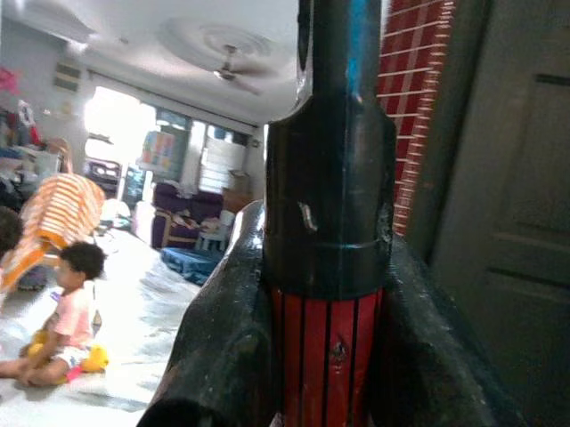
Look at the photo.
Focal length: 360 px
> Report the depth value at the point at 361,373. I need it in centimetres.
6.3cm.
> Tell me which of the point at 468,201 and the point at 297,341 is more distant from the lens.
The point at 468,201.
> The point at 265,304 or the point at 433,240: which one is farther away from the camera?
The point at 433,240.
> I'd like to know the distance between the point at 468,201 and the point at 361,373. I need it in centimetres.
86.6cm.
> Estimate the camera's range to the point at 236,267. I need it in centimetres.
6.8cm.
